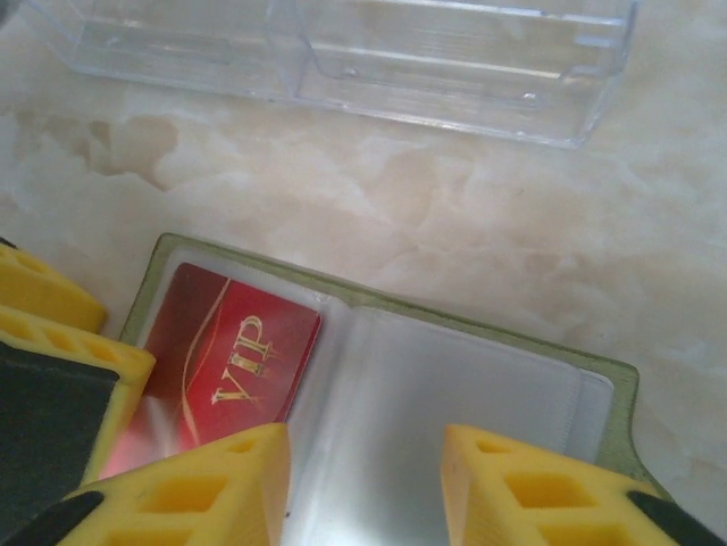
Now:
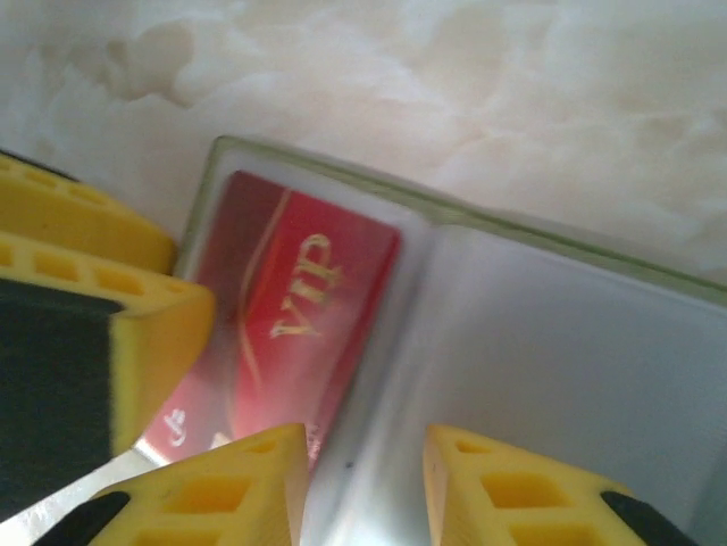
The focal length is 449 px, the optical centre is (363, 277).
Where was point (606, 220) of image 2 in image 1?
[502, 323]
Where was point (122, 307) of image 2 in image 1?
[118, 375]
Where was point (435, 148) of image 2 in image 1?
[379, 254]
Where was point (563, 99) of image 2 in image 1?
[476, 230]
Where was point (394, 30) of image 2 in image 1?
[353, 158]
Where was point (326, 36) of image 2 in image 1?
[297, 153]
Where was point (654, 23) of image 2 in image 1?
[537, 187]
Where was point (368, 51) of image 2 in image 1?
[331, 171]
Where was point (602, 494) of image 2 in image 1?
on the gripper
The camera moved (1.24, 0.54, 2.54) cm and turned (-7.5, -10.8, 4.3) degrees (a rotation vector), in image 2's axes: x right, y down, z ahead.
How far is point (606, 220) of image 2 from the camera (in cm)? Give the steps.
Same point in image 1: (502, 323)
Lens distortion: small
With the camera's turn undone = (502, 323) rotated by (7.5, 10.8, -4.3) degrees = (602, 251)
Shift in y = 251 - 220 = 31 px
Pixels from centre = 251 - 277 = -26 px
Depth = (focal length × move down - pixels from centre × move ahead) / shift = (449 × 0.54 - (-26) × 2.54) / 31 = (242.46 - (-66.04)) / 31 = 308.5 / 31 = 10.0 cm
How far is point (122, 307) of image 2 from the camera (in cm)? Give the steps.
Same point in image 1: (118, 375)
Lens distortion: small
With the camera's turn undone = (118, 375) rotated by (7.5, 10.8, -4.3) degrees = (227, 323)
Shift in x = 227 - 122 = 105 px
Pixels from centre = 227 - 363 = -136 px
Depth = (focal length × move right - pixels from centre × move ahead) / shift = (449 × 1.24 - (-136) × 2.54) / 105 = (556.76 - (-345.44)) / 105 = 902.2 / 105 = 8.6 cm
